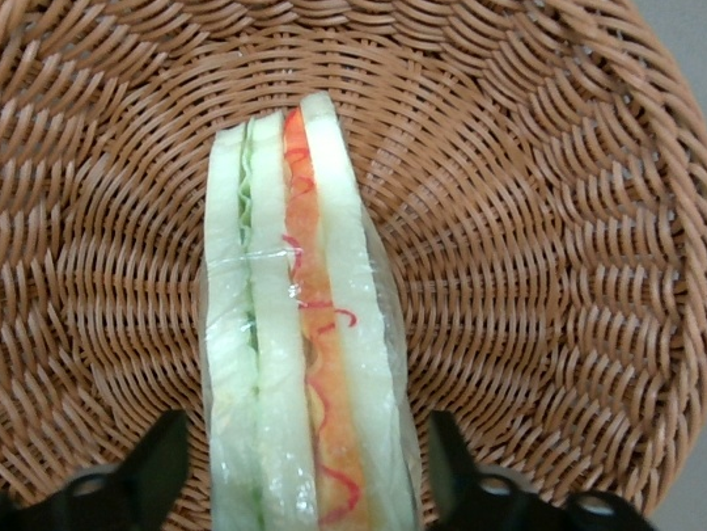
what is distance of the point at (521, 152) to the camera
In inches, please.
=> 8.1 in
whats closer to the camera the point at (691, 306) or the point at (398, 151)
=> The point at (691, 306)
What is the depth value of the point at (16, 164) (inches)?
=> 7.4 in
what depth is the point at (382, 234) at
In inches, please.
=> 8.4 in
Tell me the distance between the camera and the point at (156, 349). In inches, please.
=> 8.9 in
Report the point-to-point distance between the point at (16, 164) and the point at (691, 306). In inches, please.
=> 9.7 in
